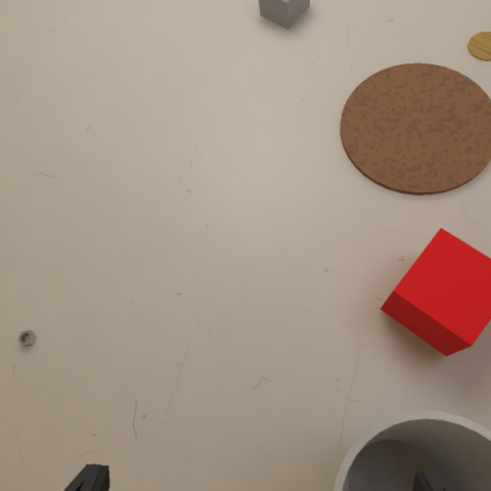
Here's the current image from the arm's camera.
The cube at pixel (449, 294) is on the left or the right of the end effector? right
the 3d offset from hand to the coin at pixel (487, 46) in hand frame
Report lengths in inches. 6.9 inches right, 5.7 inches up, 10.1 inches forward
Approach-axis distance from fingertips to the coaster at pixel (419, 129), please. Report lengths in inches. 8.8 inches
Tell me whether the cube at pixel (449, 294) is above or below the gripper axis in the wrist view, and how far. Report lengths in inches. 0.4 inches up
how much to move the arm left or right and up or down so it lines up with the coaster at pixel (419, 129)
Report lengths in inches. 4.7 inches right, 3.4 inches up
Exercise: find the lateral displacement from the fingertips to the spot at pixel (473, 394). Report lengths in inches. 5.0 inches right
